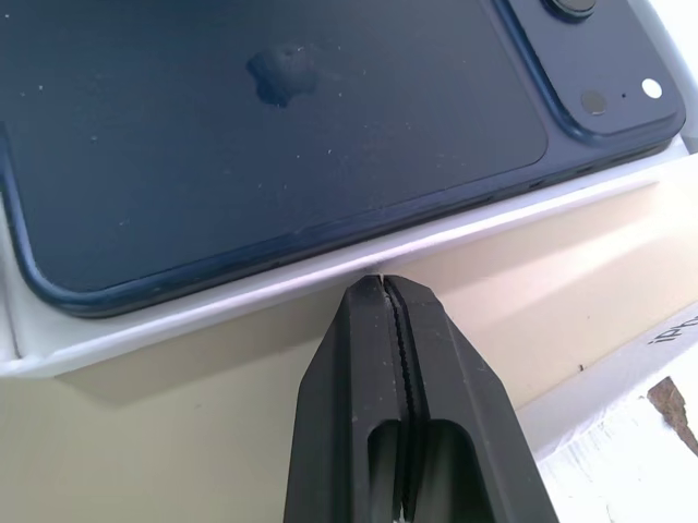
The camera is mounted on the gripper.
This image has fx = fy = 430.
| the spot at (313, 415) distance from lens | 6.1 centimeters |
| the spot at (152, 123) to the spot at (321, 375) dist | 5.9 centimeters |
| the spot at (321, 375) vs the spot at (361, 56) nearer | the spot at (321, 375) |
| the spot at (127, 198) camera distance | 8.0 centimeters |
